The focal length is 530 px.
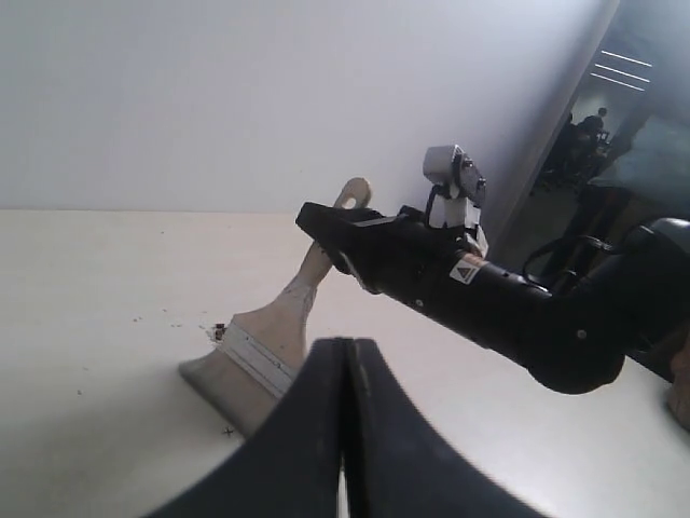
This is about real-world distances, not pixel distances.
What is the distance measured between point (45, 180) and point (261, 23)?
1.091 feet

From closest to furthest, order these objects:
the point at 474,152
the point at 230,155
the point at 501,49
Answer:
the point at 230,155
the point at 501,49
the point at 474,152

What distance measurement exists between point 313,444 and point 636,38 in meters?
1.447

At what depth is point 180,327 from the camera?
512mm

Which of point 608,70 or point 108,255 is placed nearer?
point 108,255

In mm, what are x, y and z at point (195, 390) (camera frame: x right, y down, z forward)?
(-122, 129, 443)

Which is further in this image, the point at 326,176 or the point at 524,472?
the point at 326,176

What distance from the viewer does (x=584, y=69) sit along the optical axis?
1287mm

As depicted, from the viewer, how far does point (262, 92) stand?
2.496 feet

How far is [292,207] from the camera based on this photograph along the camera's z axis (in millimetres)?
919

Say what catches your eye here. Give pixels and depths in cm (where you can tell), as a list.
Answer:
- paint brush (275, 329)
- white wall (217, 97): 71.9 cm

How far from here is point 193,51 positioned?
0.666 m

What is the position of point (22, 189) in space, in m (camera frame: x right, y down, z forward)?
(-0.367, -0.052, 0.613)

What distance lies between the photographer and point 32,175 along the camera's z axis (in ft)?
2.014

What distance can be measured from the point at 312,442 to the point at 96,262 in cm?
55.6

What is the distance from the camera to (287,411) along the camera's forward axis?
0.276 feet

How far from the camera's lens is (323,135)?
88.2 centimetres

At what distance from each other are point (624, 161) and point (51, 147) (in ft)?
4.324
